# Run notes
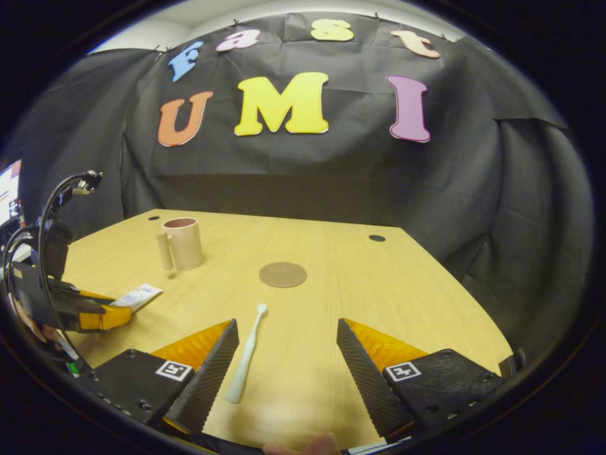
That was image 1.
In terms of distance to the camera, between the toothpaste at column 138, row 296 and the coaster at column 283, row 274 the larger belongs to the coaster.
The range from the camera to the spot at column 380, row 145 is 57.0cm.
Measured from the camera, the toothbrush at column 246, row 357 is 16.4cm away.
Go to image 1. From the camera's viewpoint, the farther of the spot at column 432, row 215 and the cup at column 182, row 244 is the spot at column 432, row 215.
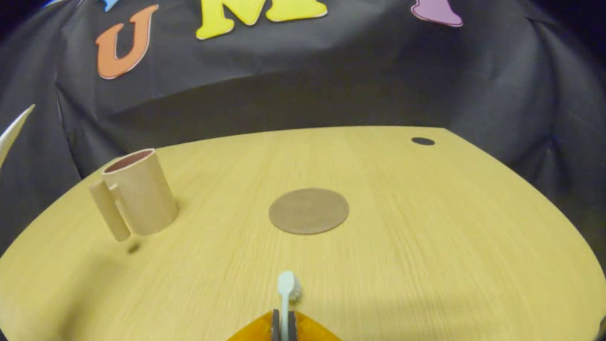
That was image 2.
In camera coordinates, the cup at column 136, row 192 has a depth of 20.5cm.
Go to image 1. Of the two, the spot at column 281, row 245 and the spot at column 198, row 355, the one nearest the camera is the spot at column 198, row 355.
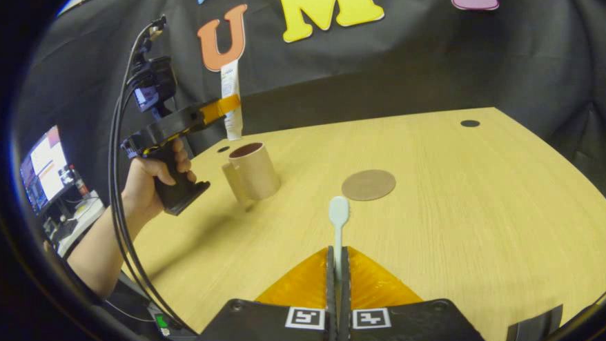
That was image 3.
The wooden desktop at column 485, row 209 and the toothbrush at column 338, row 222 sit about 20.1cm from each other.
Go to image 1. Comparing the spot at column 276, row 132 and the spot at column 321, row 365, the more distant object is the spot at column 276, row 132.
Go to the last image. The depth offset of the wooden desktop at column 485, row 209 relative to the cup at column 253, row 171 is -16.3cm.
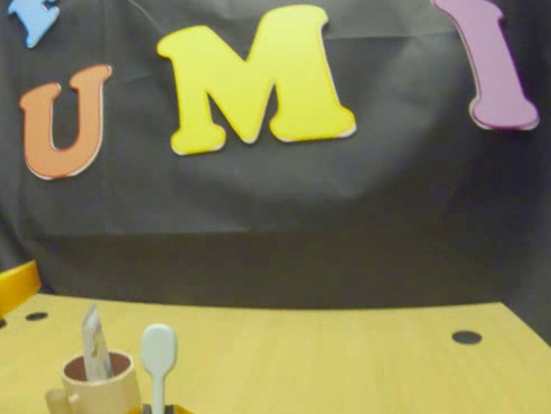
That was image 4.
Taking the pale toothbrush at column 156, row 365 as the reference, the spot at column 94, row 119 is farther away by 59.3cm.
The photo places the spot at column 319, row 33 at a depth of 60.2cm.
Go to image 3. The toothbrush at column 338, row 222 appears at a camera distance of 14.7cm.
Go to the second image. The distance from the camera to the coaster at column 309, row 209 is 25.0cm.
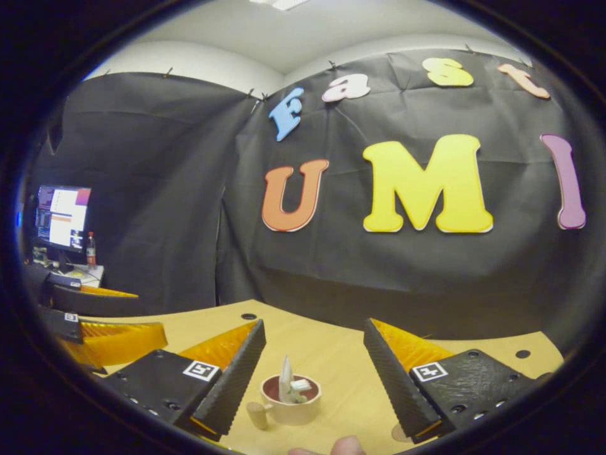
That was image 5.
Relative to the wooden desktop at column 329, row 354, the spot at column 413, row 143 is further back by 11.1cm.
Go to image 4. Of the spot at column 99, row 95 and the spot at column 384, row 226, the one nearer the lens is the spot at column 384, row 226.
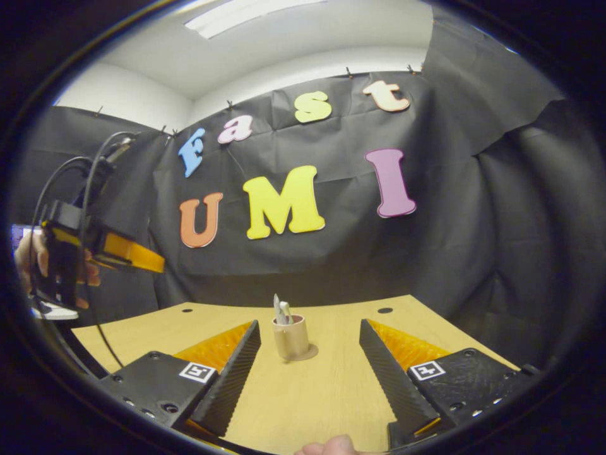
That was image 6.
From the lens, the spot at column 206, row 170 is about 106.1cm away.
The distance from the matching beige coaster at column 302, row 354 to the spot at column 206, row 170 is 114.1cm.
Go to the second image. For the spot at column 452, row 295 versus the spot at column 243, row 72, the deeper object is the spot at column 243, row 72.
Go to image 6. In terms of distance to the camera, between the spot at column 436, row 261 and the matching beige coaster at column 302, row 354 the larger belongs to the spot at column 436, row 261.
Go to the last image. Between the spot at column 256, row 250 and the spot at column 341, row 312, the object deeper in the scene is the spot at column 256, row 250.
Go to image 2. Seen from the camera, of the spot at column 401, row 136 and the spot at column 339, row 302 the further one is the spot at column 401, row 136.
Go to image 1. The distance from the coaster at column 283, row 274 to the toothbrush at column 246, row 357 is 19.3cm.
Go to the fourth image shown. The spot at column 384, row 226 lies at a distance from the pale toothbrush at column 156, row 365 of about 51.6cm.
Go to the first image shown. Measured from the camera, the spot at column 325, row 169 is 63.2cm away.
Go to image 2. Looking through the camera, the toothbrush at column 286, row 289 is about 13.6cm away.
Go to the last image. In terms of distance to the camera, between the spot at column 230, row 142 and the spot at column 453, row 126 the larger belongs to the spot at column 230, row 142.
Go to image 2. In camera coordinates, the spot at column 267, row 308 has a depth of 13.5cm.
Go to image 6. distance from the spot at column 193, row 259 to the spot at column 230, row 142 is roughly 77.6cm
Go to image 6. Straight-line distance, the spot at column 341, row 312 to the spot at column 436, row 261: 39.6cm.
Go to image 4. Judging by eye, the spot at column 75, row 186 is 71.3cm from the camera.
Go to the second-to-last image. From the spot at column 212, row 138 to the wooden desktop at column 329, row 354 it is 136.5cm.
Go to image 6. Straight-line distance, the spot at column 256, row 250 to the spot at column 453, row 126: 107.8cm.
